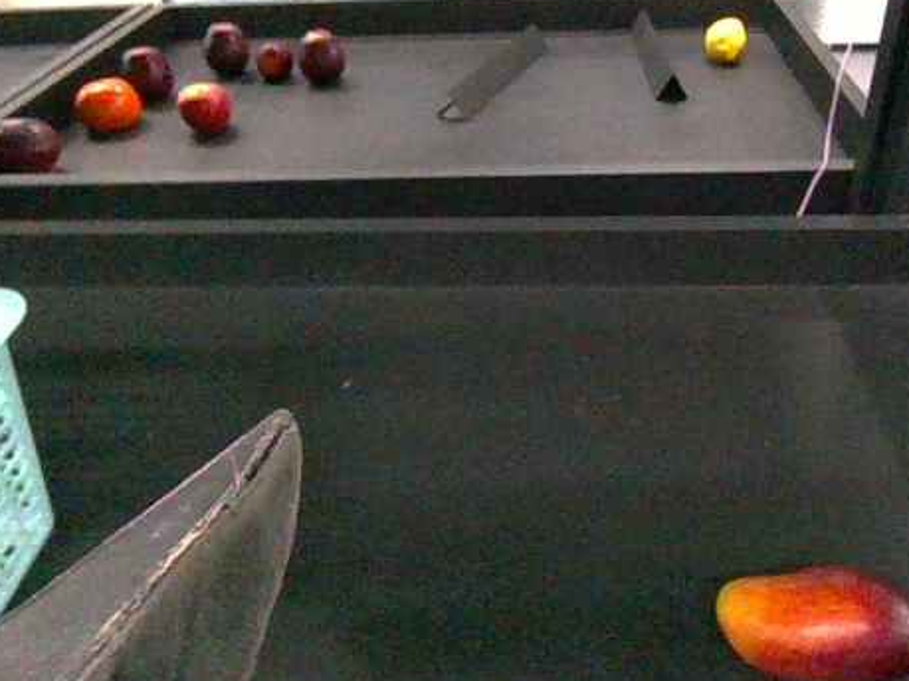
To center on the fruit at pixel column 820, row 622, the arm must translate right.
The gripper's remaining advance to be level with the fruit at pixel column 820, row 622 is 22.0 centimeters.
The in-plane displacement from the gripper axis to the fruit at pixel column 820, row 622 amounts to 14.6 centimeters to the right and 34.3 centimeters down.
